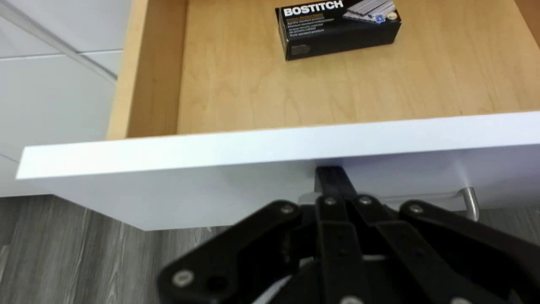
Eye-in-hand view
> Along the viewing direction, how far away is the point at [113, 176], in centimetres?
About 16.2 cm
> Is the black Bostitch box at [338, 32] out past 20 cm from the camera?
Yes
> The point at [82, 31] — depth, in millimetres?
About 375 mm
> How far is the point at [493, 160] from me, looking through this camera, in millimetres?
About 170 mm
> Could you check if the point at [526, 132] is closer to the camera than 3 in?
No
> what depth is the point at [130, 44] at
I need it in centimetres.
About 23.8 cm
